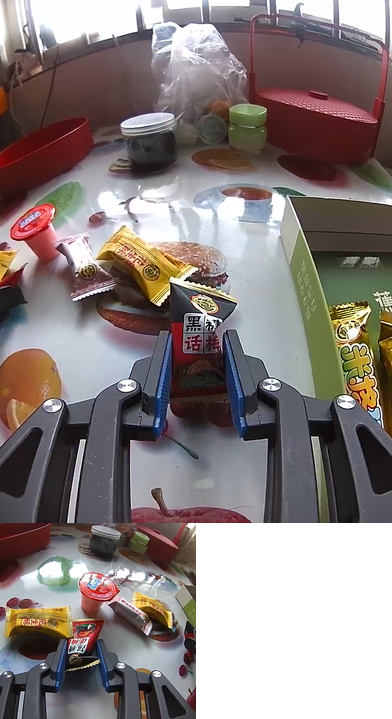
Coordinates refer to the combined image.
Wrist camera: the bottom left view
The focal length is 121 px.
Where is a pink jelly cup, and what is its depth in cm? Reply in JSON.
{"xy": [93, 598], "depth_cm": 12.2}
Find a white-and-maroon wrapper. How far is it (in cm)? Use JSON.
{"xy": [130, 612], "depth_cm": 14.9}
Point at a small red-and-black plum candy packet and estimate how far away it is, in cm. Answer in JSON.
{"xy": [82, 643], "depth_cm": 11.0}
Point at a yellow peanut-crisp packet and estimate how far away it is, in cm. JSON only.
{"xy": [37, 622], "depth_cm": 12.1}
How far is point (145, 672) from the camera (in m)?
0.119
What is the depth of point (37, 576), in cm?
19.0
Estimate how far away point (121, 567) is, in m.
0.243
